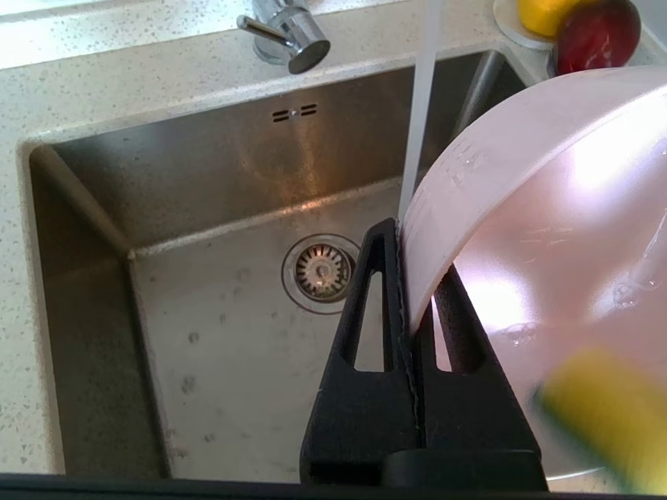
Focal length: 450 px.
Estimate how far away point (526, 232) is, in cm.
15.9
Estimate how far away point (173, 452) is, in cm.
47.7
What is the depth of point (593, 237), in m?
0.158
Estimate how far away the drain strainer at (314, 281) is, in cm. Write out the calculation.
Actual size: about 10.3 cm
Edges: (306, 309), (328, 234)
Apparent size = sqrt((328 - 306)^2 + (309 - 234)^2) = 78 px
Depth = focal length * actual size / apparent size = 450 * 10.3 / 78 = 59.4 cm
